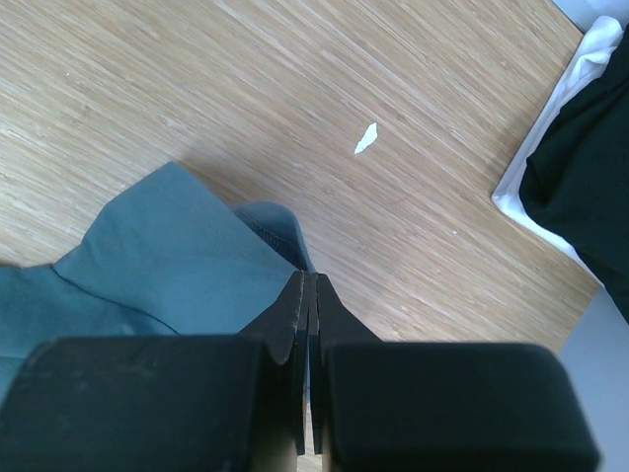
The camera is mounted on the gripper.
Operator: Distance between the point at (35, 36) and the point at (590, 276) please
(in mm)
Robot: 519 mm.
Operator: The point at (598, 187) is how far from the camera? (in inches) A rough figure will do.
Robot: 11 in.
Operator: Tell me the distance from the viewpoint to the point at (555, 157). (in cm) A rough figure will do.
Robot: 30 cm.
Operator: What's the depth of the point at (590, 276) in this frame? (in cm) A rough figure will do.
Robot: 39 cm.
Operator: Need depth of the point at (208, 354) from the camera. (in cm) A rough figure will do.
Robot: 3 cm.
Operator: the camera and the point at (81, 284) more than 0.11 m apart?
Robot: Yes.
